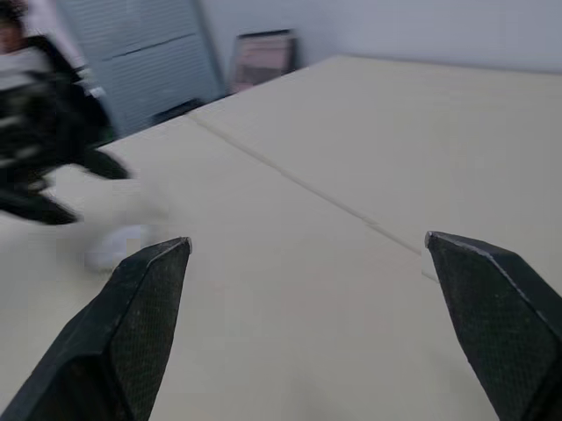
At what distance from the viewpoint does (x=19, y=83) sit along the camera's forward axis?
9.57 inches

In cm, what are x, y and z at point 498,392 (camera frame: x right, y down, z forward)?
(4.5, 3.8, 6.9)

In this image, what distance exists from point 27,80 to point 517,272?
1.028ft

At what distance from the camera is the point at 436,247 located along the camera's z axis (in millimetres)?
97

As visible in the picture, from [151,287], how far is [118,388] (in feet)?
0.065

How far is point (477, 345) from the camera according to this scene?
7.6 centimetres

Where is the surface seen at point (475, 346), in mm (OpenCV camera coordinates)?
(44, 31, 77)

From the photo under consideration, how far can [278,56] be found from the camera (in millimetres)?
890

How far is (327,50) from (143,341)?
0.877 metres

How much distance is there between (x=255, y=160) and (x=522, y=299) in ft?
1.320

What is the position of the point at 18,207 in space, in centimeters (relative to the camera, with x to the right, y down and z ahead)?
(-20.1, -0.2, 25.7)

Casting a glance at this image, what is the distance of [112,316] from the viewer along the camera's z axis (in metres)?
0.061

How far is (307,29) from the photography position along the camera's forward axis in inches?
33.03

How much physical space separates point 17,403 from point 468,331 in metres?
0.089

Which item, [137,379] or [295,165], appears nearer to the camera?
[137,379]

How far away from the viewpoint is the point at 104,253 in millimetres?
335

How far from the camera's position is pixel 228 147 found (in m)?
0.498

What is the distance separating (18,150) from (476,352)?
1.004ft

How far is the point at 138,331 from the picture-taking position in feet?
0.215

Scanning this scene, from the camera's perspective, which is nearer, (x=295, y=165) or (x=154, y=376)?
(x=154, y=376)
